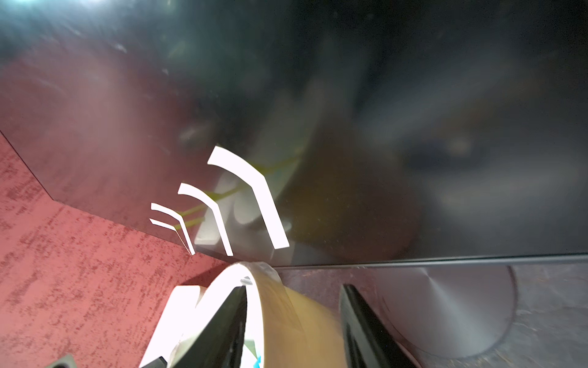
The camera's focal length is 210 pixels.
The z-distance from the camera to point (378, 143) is 3.7 inches.
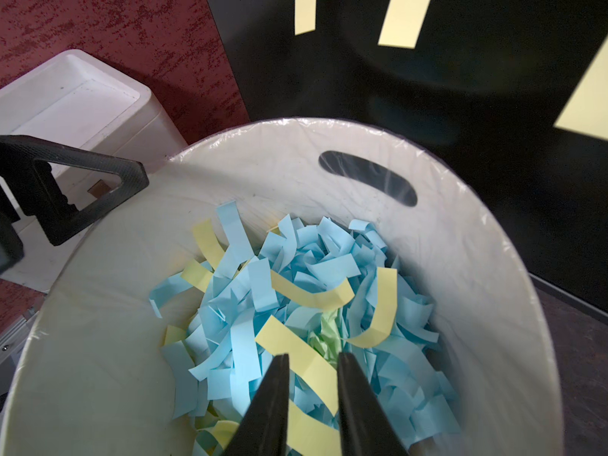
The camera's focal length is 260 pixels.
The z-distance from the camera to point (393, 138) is 6.7 inches.
